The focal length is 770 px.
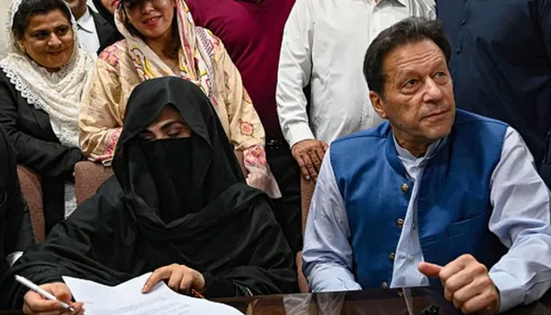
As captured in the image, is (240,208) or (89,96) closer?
(240,208)

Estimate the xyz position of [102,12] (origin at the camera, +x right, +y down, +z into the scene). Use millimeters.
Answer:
(-801, -673, 3547)

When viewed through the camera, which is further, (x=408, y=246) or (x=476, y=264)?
(x=408, y=246)

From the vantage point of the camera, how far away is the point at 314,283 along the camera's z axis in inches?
78.8

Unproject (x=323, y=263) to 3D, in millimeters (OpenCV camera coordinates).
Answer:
(127, 282, 2037)

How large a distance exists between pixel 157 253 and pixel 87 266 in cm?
21

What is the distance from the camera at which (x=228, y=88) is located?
9.49ft

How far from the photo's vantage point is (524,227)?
1.79 metres

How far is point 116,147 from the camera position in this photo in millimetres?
2430

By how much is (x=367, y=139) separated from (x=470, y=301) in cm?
69

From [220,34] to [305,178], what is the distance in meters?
0.72

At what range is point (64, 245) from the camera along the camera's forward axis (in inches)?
88.7

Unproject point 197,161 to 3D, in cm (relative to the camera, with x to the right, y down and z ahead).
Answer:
(-23, 1, 230)

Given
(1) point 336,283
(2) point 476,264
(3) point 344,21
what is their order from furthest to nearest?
(3) point 344,21, (1) point 336,283, (2) point 476,264

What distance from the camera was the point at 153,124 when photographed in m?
2.30

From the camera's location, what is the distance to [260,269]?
216cm

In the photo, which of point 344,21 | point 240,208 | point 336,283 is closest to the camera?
point 336,283

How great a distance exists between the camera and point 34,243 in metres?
2.41

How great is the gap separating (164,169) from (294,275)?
497 mm

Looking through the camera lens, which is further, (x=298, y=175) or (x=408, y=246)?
(x=298, y=175)

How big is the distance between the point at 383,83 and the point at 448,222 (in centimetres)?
40

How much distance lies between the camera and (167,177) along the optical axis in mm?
2312

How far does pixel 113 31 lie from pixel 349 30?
47.6 inches
